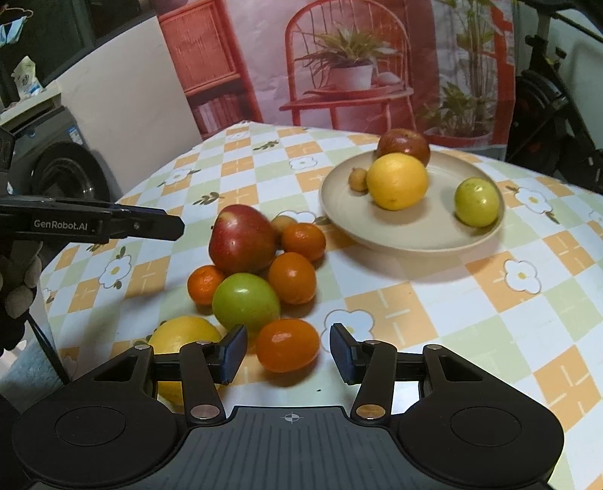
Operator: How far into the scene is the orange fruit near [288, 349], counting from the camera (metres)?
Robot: 0.158
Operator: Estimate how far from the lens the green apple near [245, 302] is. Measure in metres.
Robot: 0.184
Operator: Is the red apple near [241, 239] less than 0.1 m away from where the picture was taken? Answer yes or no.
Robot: no
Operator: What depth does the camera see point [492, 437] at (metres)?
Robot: 0.039
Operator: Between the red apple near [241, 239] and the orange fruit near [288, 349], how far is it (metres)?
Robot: 0.095
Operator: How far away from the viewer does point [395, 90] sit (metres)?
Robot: 0.765
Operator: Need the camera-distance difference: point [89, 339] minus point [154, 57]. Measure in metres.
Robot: -0.587
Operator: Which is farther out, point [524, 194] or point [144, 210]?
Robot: point [524, 194]
